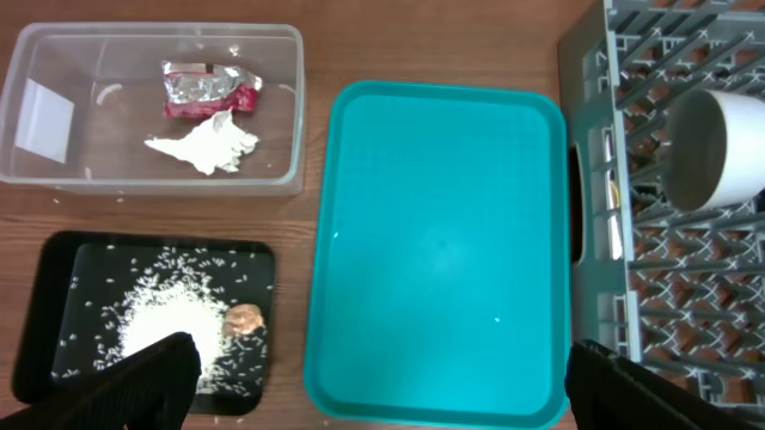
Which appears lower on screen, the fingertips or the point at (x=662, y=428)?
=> The point at (x=662, y=428)
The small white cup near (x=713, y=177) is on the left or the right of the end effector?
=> Right
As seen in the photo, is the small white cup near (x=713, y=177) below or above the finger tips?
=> Above
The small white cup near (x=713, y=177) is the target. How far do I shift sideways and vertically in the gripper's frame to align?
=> Right: 11.3 inches; down: 1.8 inches
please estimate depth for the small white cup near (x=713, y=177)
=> 13.2 inches
